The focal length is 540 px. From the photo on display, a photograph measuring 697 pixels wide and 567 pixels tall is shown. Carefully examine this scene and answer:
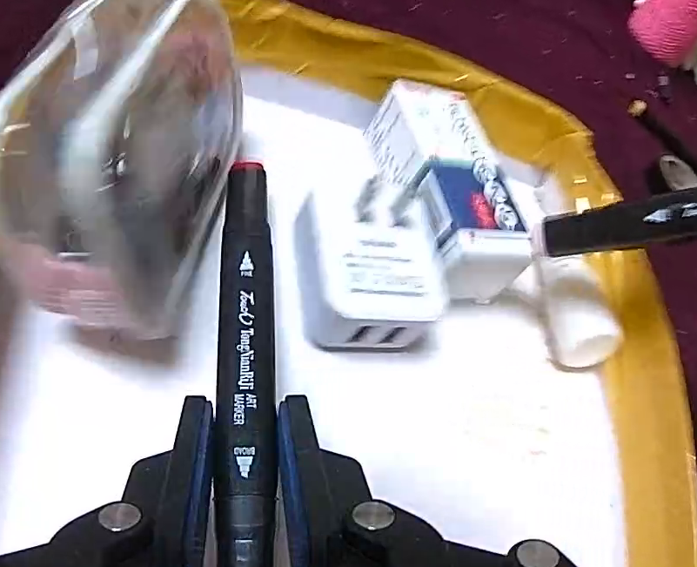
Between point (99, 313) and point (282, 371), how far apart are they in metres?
0.06

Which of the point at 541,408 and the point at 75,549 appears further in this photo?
the point at 541,408

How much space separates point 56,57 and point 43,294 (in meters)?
0.05

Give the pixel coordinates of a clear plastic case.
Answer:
(109,157)

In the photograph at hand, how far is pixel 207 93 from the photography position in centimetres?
13.5

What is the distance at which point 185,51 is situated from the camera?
0.394 ft

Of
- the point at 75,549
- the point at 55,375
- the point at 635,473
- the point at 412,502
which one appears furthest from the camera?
the point at 635,473

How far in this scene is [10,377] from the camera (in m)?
0.12

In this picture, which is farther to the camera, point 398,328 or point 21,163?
point 398,328

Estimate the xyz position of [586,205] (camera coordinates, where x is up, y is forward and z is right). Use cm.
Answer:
(3.3, 21.9, 10.6)

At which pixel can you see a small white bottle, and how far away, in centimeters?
(579, 314), 18.9 centimeters

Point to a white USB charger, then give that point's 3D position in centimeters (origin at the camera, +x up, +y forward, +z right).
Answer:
(375, 280), at (0.1, 15.2, 0.8)

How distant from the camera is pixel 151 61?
104 mm

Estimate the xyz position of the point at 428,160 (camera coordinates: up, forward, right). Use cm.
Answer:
(4.0, 17.3, 2.7)

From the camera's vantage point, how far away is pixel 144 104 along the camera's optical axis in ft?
0.34

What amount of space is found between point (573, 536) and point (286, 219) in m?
0.15

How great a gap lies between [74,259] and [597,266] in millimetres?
196

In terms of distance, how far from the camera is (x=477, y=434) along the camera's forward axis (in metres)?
0.17

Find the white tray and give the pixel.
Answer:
[492, 470]

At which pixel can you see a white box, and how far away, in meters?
[457, 183], 0.173 meters

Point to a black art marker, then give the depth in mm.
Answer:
[245,347], 128 mm

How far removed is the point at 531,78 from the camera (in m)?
0.32

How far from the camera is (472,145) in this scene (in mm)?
188
